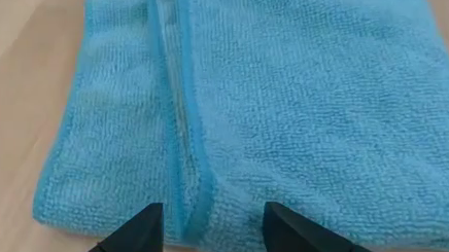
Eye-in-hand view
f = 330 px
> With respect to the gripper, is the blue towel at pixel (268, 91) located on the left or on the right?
Measured against the claw, the blue towel at pixel (268, 91) lies right.
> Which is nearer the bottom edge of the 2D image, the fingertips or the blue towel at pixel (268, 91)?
The fingertips are closer to the bottom edge than the blue towel at pixel (268, 91).
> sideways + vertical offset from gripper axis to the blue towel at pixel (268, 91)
The in-plane displacement from the gripper axis to the blue towel at pixel (268, 91) amounts to 2.5 cm right and 3.6 cm up.
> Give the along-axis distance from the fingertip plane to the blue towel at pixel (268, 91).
The gripper's remaining advance to be level with the blue towel at pixel (268, 91) is 4.5 cm.
